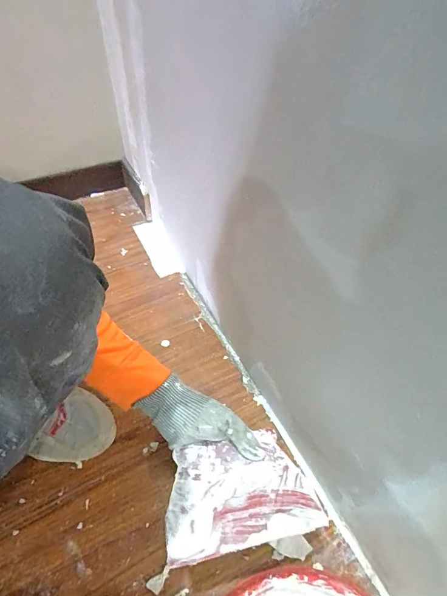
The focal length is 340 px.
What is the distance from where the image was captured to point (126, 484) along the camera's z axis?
50.1 centimetres

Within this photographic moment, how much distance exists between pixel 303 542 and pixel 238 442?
176 mm

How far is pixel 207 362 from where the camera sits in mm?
626

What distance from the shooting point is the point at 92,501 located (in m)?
0.484

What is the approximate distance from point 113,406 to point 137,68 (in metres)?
0.577

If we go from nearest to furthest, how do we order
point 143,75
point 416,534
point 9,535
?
point 416,534, point 9,535, point 143,75

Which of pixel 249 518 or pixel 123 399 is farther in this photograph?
pixel 123 399

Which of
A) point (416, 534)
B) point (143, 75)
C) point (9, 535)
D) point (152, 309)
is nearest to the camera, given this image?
point (416, 534)

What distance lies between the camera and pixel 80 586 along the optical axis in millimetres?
426

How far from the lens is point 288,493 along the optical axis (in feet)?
1.310

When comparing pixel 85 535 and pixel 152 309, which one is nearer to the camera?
pixel 85 535

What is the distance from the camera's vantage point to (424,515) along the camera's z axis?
0.322 meters

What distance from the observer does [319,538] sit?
47.0 cm

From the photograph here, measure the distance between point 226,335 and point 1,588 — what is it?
476mm

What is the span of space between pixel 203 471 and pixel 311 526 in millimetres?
134

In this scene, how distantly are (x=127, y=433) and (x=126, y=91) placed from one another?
654 mm

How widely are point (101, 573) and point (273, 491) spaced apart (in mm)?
248

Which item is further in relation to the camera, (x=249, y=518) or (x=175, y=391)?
(x=175, y=391)

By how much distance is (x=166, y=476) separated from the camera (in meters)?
0.506

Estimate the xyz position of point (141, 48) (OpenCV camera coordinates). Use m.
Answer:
(-0.131, -0.402, 0.550)

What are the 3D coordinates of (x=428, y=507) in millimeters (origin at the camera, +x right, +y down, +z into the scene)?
(187, 192, 313)

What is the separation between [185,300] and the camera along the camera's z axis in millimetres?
710

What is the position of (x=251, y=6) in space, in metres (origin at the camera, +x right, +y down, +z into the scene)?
(0.027, -0.278, 0.325)
